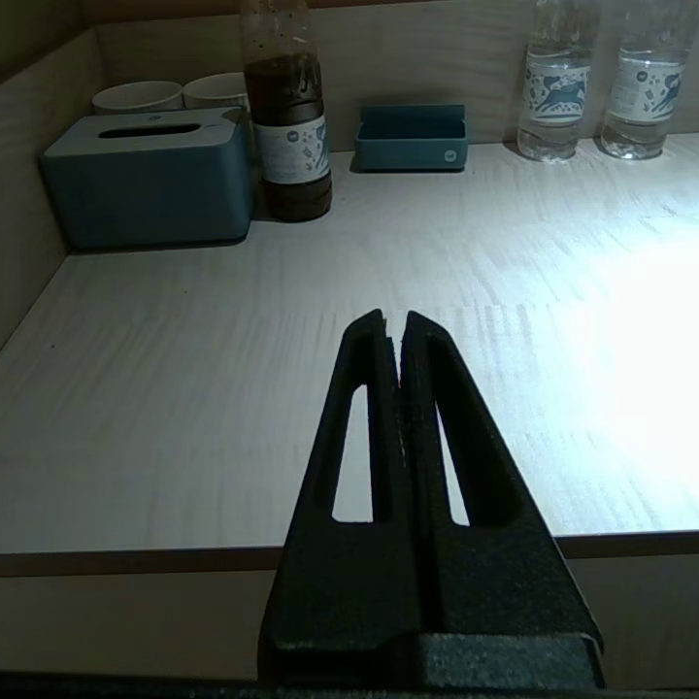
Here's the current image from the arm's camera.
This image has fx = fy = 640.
**I'm trying to figure out which is smaller in real life, the white tag or the tissue box at <144, 171>. Which is it?**
white tag

**Which horizontal direction does the white tag take toward the tissue box at <144, 171> in this image, right or left?**
left

